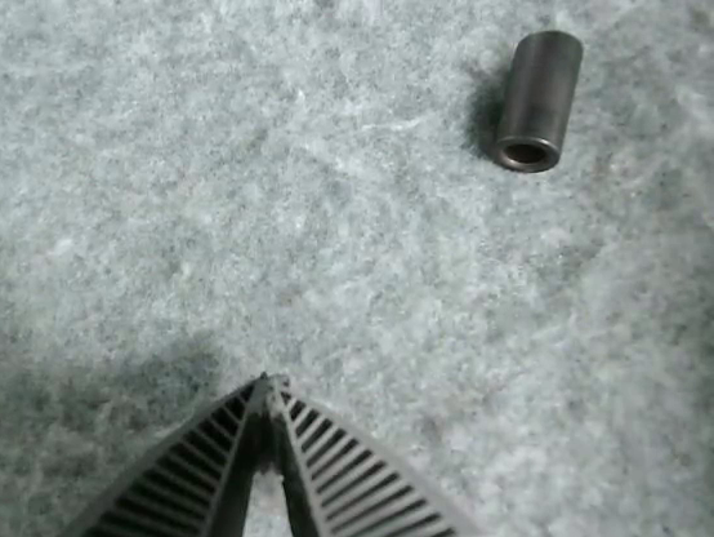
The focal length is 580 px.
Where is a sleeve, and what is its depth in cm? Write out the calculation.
Position in the image: (534, 102)
Edge pixels: (521, 172), (553, 30)
Size in the image = sqrt((553 - 521)^2 + (172 - 30)^2) = 146 px
True size: about 3.8 cm
Depth = focal length * true size / size in the image = 580 * 3.8 / 146 = 15.1 cm
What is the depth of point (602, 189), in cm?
15.9
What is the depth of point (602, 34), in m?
0.169
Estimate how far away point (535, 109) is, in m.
0.150
